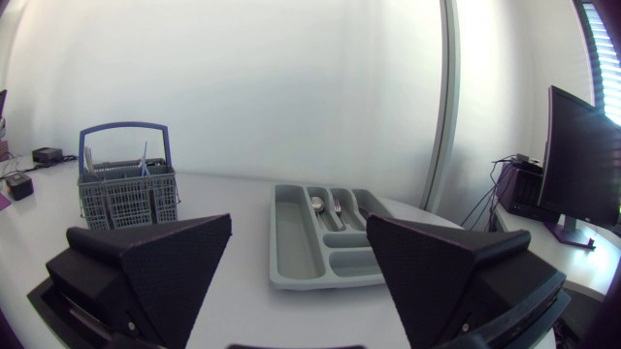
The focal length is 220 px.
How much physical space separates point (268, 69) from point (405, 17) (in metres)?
0.642

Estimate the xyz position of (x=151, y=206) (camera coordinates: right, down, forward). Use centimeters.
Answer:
(-29.5, 8.4, 35.7)

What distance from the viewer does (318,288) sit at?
272 mm

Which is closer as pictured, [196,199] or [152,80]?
[196,199]

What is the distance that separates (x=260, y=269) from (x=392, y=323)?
223 millimetres

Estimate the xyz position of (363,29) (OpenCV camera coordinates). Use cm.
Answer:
(24.3, -52.7, 72.9)

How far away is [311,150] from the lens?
0.811 metres

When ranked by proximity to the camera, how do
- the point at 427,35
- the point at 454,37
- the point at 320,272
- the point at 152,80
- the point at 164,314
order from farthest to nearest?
the point at 427,35 → the point at 152,80 → the point at 454,37 → the point at 320,272 → the point at 164,314

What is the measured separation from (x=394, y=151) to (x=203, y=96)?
0.775m

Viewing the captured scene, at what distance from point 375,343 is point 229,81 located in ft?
2.674

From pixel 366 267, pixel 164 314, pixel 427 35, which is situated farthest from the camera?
pixel 427 35

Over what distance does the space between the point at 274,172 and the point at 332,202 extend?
0.321 metres

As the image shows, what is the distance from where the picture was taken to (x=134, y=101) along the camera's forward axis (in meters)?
0.678

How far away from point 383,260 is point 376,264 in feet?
1.054

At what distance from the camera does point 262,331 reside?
0.686 ft

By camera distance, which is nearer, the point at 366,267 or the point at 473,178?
the point at 366,267

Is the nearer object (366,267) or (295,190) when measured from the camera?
(366,267)

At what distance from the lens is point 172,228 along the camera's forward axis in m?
0.062

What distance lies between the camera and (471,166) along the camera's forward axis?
93.1cm

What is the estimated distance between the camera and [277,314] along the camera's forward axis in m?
0.241

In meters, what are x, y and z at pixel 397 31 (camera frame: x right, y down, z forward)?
(0.400, -0.553, 0.741)

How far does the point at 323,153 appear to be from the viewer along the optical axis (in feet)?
2.688

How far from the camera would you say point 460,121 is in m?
0.867
